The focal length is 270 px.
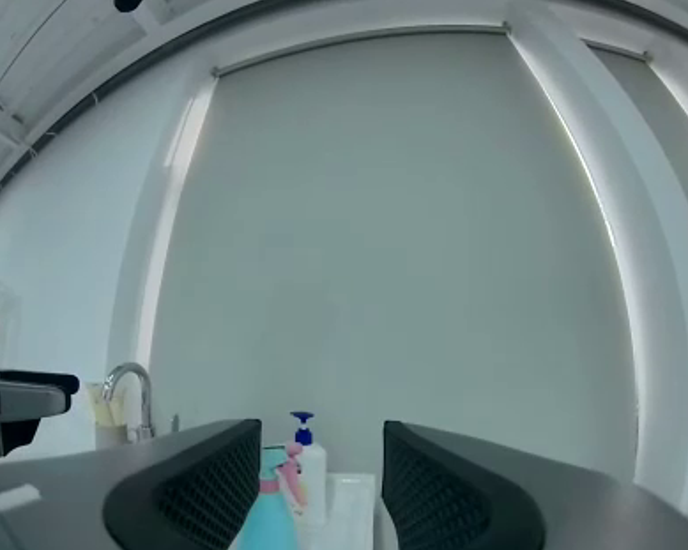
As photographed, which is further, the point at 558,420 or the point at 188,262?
the point at 188,262

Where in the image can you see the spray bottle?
(273, 531)

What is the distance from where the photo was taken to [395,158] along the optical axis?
2.782ft

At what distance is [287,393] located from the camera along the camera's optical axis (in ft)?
2.175

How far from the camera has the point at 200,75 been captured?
112.9 centimetres

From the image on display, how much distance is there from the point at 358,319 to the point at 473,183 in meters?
0.546

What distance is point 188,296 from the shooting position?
81.1 cm

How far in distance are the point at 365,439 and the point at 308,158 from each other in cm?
89.8

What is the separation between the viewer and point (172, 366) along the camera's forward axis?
0.736 m

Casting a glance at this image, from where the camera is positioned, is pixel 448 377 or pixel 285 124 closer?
pixel 448 377

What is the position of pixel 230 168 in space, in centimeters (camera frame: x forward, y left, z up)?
(96.2, 43.4, 42.2)

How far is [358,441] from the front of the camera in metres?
0.598

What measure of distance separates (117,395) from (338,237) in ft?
2.512

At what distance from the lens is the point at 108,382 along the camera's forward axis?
0.373 metres

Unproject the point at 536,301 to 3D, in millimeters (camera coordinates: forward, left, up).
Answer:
(637, -518, -62)

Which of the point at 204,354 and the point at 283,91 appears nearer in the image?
the point at 204,354

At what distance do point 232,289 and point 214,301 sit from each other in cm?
7.3

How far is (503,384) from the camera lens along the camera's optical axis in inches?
23.15
